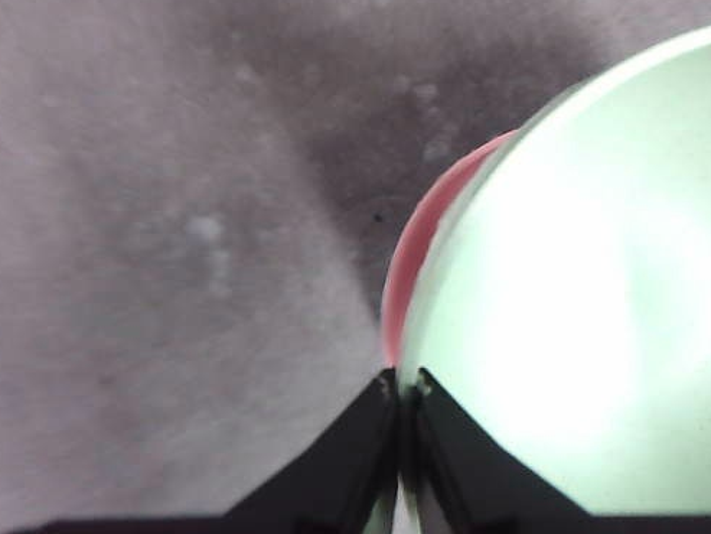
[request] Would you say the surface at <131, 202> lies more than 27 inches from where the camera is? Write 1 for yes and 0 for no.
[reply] 0
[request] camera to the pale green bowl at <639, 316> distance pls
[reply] About 17 centimetres
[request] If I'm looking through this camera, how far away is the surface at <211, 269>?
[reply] About 32 centimetres
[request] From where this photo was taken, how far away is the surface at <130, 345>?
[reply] About 32 centimetres
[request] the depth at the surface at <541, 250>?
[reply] About 16 centimetres
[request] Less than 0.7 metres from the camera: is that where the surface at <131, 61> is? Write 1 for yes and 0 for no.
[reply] 1
